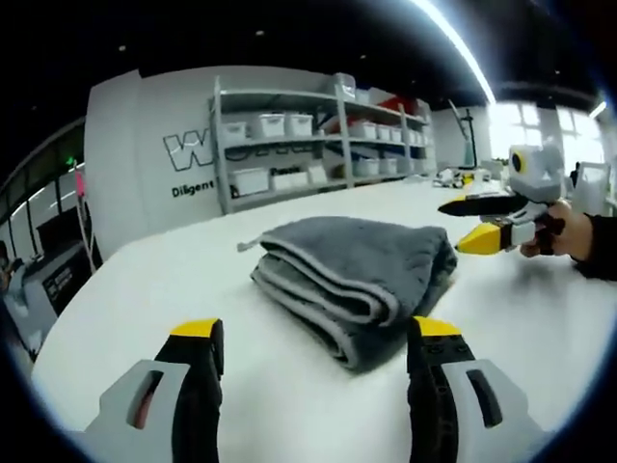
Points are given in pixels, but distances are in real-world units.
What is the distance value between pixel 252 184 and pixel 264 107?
1.061 metres

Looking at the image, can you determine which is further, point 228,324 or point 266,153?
point 266,153

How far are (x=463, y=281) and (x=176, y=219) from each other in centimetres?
272.1

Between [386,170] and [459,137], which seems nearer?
[386,170]

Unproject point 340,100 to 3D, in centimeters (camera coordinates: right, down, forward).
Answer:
(37.2, -167.0, 226.0)

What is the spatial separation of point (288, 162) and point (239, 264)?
101.45 inches

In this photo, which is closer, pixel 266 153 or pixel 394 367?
pixel 394 367

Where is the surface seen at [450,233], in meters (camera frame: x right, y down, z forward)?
(0.257, 0.007, 0.318)

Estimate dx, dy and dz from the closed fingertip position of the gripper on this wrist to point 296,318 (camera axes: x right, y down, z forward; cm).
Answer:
(-1.2, 3.2, 5.4)

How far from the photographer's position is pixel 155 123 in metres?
1.738

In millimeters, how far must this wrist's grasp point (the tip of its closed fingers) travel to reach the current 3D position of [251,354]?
68

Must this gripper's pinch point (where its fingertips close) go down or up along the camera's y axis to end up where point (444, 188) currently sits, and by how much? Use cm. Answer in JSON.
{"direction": "up", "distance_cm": 25.7}

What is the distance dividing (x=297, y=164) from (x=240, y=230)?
94.49 inches

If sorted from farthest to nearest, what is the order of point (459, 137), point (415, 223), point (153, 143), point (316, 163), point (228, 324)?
point (459, 137)
point (316, 163)
point (153, 143)
point (415, 223)
point (228, 324)

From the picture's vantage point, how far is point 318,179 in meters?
2.606

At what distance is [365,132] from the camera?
2679mm

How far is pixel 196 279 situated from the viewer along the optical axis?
274 millimetres

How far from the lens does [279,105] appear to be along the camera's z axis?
7.431ft

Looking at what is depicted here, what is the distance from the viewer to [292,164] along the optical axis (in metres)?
2.721

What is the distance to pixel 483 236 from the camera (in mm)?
144

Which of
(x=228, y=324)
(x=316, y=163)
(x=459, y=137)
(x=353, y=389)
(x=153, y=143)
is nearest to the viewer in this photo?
(x=353, y=389)

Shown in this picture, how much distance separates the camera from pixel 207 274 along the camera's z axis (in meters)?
0.288

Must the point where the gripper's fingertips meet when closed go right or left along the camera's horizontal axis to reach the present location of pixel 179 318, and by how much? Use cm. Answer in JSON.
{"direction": "left", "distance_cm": 14.5}

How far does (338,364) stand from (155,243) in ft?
2.171

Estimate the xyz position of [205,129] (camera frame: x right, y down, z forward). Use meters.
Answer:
(-1.327, -1.254, 2.096)

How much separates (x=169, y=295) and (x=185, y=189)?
2420mm

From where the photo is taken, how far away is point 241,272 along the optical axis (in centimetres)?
28.4
